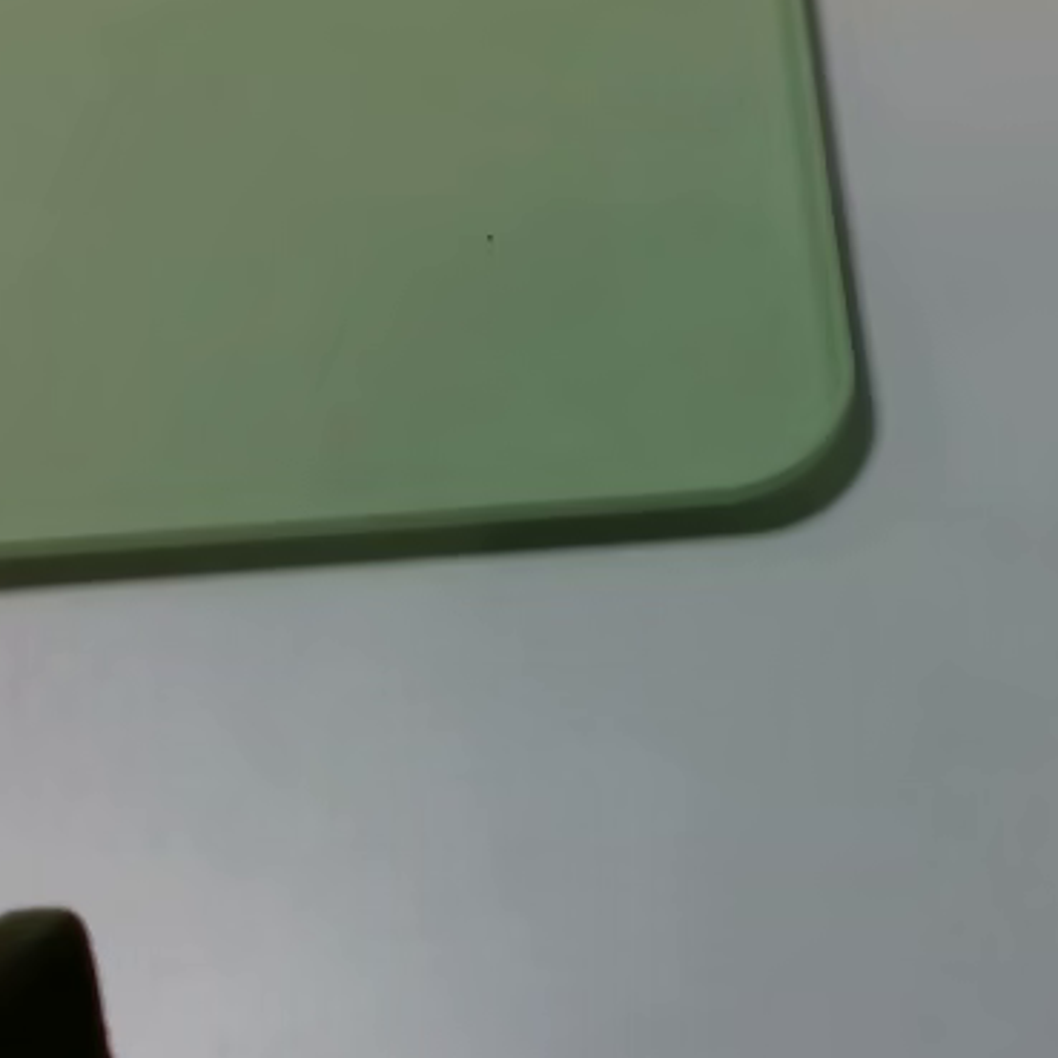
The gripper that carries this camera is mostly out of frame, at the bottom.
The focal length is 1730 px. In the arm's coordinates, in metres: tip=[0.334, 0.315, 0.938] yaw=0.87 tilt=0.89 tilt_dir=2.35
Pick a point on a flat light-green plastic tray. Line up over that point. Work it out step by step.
Flat light-green plastic tray: at (336, 210)
Spot straight below the gripper: below the image
Gap right in the image ≈ -0.081 m
Gap up in the image ≈ 0.254 m
Image right, in the arm's axes = (cos(yaw), sin(yaw)) = (cos(0.87), sin(0.87)) = (0.645, 0.764)
Image up, in the arm's axes = (-sin(yaw), cos(yaw)) = (-0.764, 0.645)
Move = gap right × image right + gap up × image up = -0.081 × (0.645, 0.764) + 0.254 × (-0.764, 0.645) = (-0.246, 0.102) m
New position = tip + move = (0.334, 0.315) + (-0.246, 0.102) = (0.088, 0.417) m
Length of the move = √((-0.246)² + 0.102²) = 0.266 m
Lined up before the move (within 0.02 m)? 0.266 ≥ 0.02, so no
